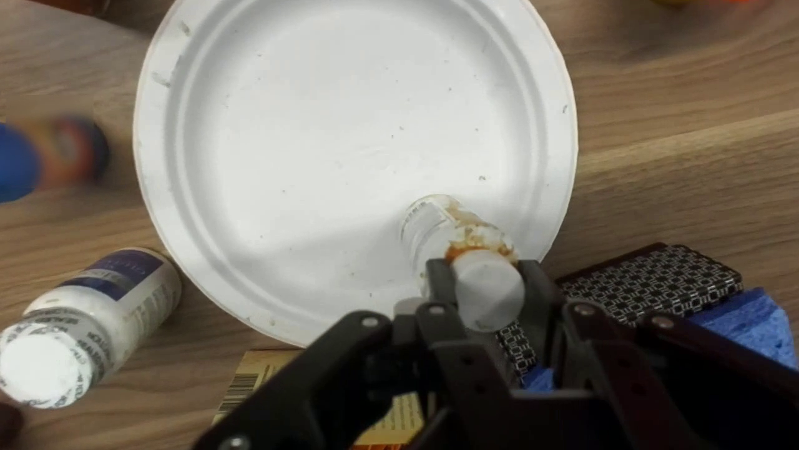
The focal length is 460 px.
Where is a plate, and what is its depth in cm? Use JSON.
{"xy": [331, 108], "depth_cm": 23.8}
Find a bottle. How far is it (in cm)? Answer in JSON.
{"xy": [76, 336], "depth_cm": 18.1}
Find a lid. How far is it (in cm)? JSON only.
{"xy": [489, 283], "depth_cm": 15.6}
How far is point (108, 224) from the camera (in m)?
0.25
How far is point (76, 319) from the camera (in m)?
0.19
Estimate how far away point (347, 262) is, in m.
0.26
